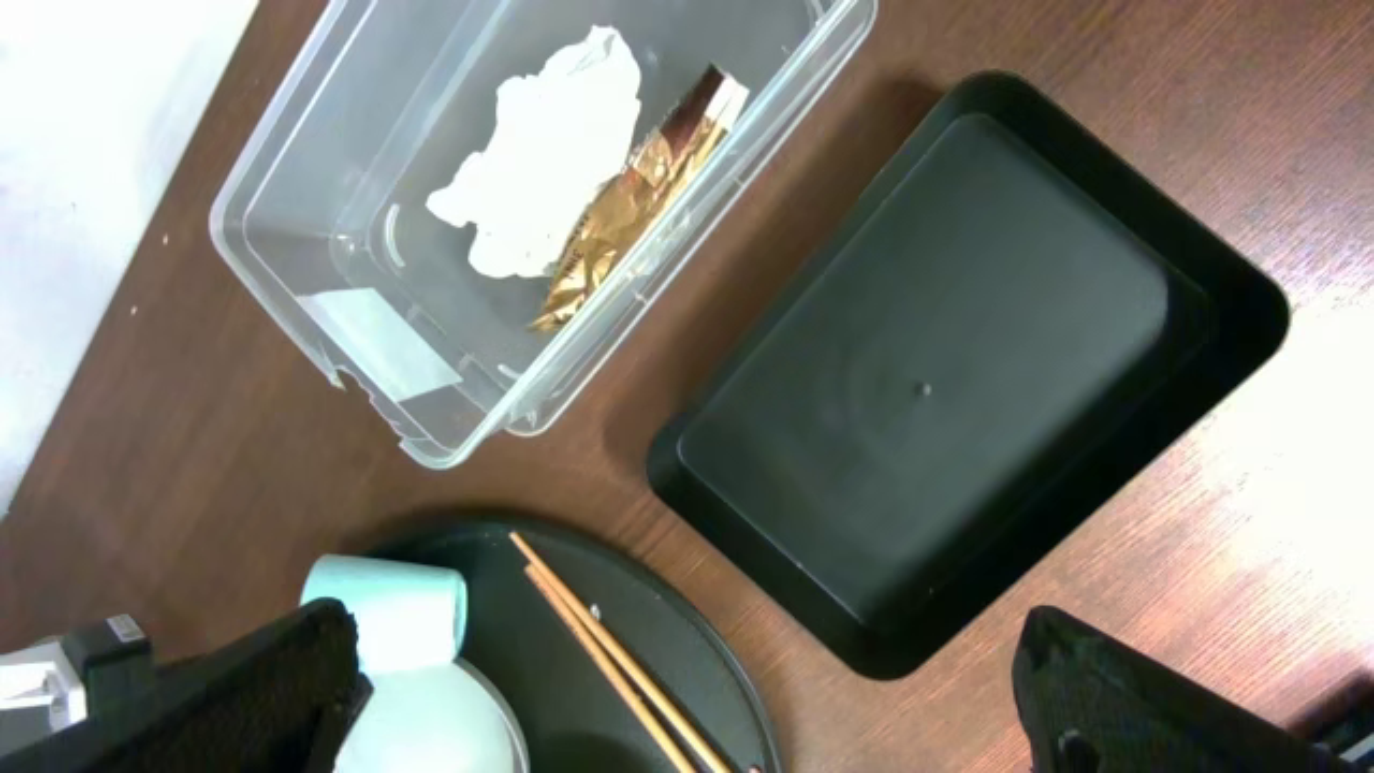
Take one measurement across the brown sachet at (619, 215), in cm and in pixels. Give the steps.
Physical size ≈ 15.3 cm
Edges: (545, 301), (735, 82)
Size in the image = sqrt((735 - 545)^2 + (301 - 82)^2) = 290 px
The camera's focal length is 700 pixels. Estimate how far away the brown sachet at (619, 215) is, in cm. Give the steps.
Depth = focal length * physical size / size in the image = 700 * 15.3 / 290 = 36.9 cm
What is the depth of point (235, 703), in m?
0.07
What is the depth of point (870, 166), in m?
0.37
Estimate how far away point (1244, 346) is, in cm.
33.1
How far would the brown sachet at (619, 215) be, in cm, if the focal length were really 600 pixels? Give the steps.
Depth = focal length * physical size / size in the image = 600 * 15.3 / 290 = 31.7 cm
